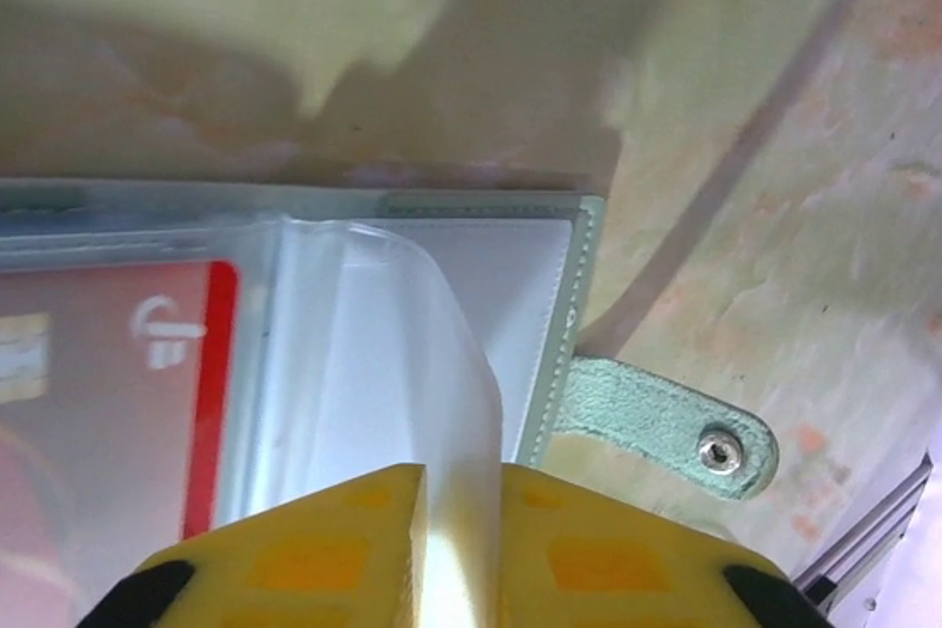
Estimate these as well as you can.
**Is the small strap still farther away than 29 mm along the line the tool tip is pointing?
1. Yes
2. No**
1.

**on the wrist cam picture how far up or down is the red credit card from where the fingers aim**
17 mm up

**What left-right shift would put the TCP in line with the red credit card?
1. 48 mm left
2. 48 mm right**
1.

**How far to the left or right of where the gripper is pointing is the small strap?
1. 58 mm right
2. 58 mm left**
1.

